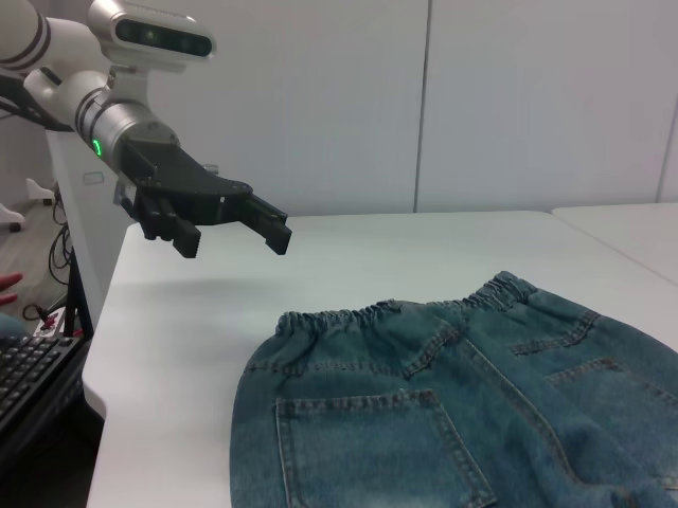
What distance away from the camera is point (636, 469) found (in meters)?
0.368

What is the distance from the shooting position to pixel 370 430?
16.55 inches

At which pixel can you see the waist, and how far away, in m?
(391, 312), 0.538 m

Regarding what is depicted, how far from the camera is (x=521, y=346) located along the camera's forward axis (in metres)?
0.506

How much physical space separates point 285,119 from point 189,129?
0.122 metres

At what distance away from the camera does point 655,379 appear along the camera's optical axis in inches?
18.55

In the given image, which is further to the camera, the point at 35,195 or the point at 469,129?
the point at 35,195

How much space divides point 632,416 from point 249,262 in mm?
419

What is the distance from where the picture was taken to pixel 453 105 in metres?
0.856

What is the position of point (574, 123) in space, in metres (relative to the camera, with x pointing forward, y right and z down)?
(0.899, 0.318, -0.184)

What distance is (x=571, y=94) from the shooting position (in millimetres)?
879

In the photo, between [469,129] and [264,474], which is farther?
[469,129]

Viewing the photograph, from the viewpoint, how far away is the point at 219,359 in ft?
1.683

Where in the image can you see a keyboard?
(33, 372)

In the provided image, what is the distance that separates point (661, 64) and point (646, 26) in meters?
0.059

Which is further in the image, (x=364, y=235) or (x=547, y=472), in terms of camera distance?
(x=364, y=235)

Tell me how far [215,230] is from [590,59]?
54.5cm

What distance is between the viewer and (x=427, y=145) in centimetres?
87.3

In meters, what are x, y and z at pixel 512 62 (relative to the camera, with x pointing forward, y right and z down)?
(0.846, 0.217, -0.252)
